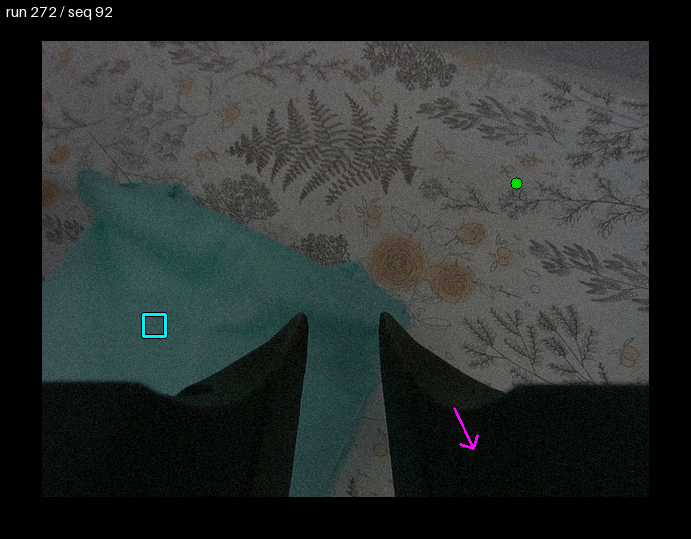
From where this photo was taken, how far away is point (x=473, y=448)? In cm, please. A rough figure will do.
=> 5 cm.
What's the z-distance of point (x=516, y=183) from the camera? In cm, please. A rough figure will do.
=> 27 cm.
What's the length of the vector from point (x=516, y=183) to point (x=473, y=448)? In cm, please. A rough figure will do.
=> 26 cm.
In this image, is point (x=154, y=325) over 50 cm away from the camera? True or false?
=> False.
